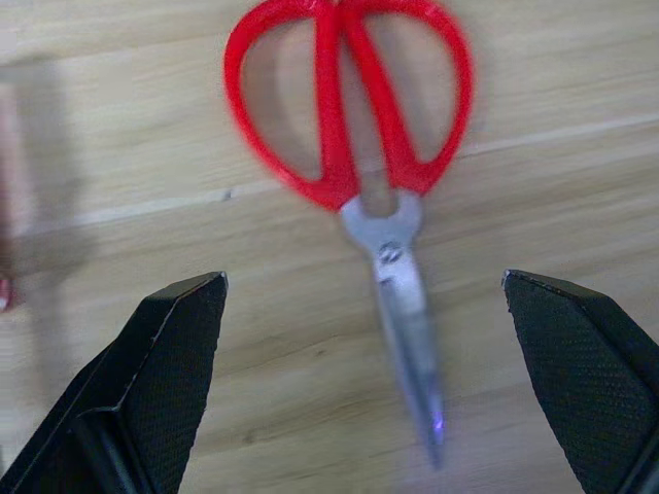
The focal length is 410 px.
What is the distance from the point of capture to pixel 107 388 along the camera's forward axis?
60 mm

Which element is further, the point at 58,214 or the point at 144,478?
the point at 58,214

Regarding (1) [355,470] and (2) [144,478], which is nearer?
(2) [144,478]

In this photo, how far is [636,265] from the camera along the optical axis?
13.9cm

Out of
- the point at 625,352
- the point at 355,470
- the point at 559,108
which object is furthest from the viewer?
the point at 559,108

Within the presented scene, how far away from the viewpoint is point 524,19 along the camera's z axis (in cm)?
16.6

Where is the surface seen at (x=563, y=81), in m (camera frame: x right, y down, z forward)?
(0.094, -0.068, 0.158)

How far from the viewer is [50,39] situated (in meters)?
0.159

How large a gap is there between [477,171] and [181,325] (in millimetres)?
117

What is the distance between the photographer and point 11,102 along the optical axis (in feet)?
0.497

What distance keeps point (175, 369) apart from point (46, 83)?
0.470ft

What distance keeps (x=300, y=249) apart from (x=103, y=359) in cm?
8.2

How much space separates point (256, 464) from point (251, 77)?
0.139 meters

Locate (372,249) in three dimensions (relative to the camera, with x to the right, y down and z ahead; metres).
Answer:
(0.015, -0.001, 0.138)

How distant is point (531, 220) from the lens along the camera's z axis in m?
0.143

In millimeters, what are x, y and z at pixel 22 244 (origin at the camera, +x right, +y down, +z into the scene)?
(-106, -3, 139)

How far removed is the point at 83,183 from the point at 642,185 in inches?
8.03

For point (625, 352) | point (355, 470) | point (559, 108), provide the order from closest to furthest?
point (625, 352) → point (355, 470) → point (559, 108)

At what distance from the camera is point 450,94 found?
0.513 ft

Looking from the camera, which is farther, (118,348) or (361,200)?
(361,200)

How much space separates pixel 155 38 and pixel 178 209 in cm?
7.5

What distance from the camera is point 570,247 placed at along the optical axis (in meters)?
0.140

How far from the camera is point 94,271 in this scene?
0.449 ft
